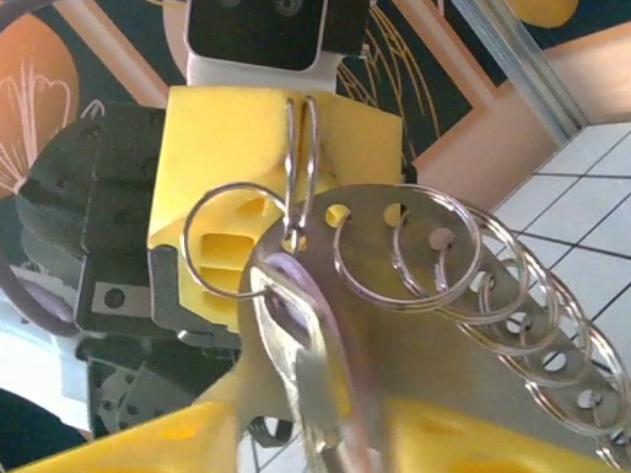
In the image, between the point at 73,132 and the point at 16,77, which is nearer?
the point at 73,132

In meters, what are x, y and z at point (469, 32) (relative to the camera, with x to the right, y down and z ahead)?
(0.213, -0.284, 0.793)

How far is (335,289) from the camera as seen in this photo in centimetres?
10.3

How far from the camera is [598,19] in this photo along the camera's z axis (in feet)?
2.141

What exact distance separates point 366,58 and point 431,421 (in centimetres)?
74.4

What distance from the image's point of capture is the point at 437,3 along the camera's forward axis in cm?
78.1

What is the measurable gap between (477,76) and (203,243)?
774 millimetres

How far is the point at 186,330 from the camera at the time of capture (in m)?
0.137

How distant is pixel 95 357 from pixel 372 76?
610 mm

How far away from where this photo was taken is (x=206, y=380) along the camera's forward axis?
25.7cm

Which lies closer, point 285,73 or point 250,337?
point 250,337

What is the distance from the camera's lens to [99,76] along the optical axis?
71.3 centimetres

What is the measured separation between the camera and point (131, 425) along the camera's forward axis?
0.259m

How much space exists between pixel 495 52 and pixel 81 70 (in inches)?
21.94

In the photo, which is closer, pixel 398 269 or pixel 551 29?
pixel 398 269

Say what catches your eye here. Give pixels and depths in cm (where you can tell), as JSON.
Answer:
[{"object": "key", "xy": [319, 356], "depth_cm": 9.1}, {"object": "small ring", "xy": [219, 243]}, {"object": "keyring", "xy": [530, 343]}, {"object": "thin split ring", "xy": [300, 160]}]

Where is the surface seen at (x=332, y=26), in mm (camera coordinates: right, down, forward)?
(5, -67, 181)

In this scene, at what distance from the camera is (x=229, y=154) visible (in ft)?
0.329
